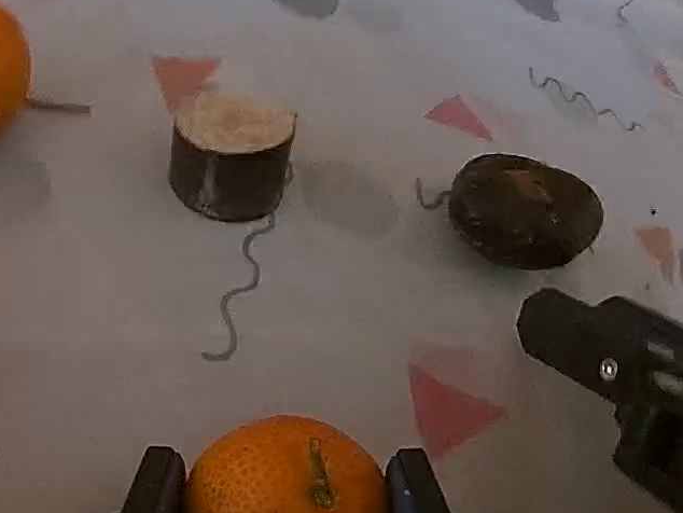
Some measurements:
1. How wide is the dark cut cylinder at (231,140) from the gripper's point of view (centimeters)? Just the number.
3.1
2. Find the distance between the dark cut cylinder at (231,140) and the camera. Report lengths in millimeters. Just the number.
166
